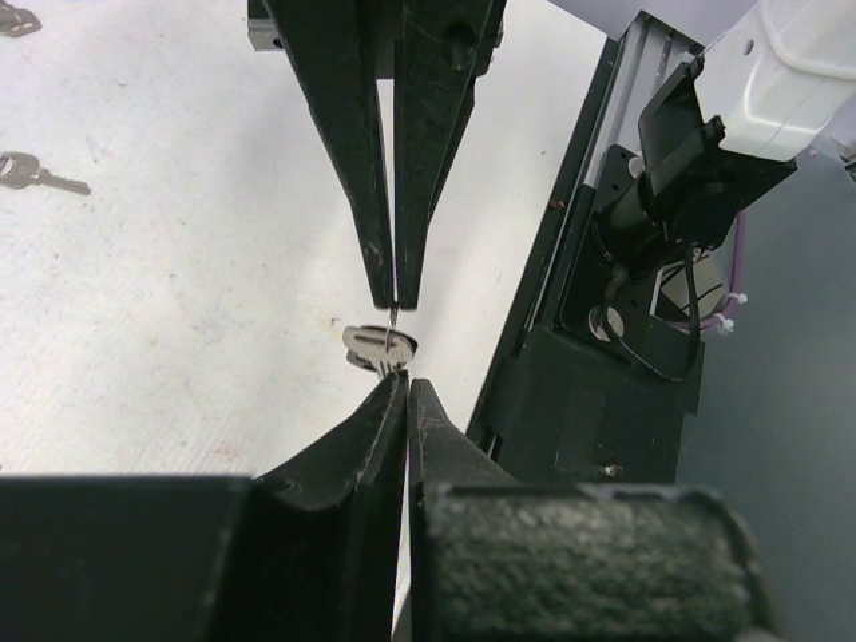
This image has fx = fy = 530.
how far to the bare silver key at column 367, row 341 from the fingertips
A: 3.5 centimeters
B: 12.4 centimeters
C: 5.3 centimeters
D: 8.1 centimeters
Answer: A
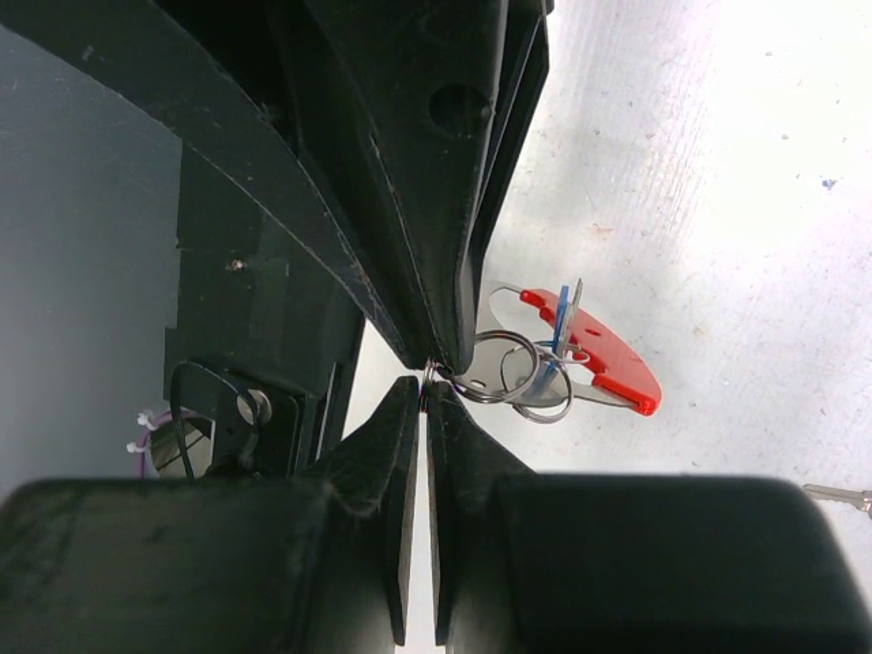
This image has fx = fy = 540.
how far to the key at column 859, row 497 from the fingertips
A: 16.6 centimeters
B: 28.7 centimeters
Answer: B
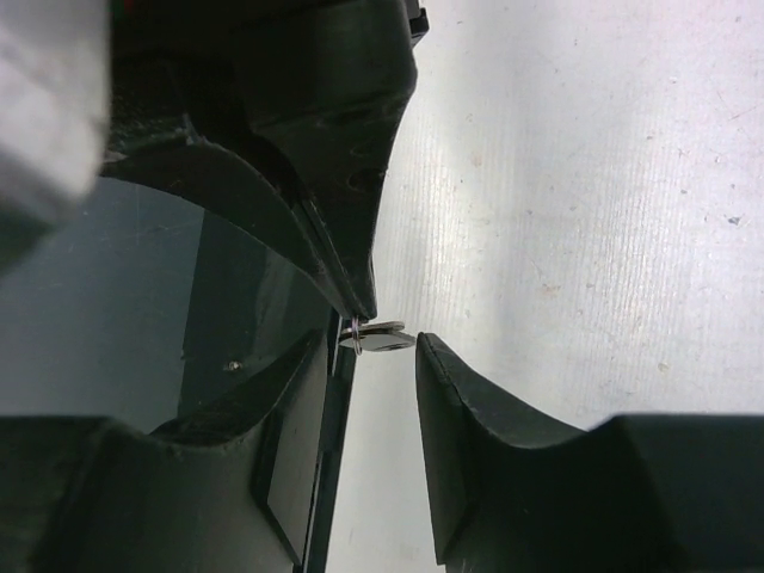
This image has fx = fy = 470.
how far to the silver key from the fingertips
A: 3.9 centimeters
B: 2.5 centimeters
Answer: B
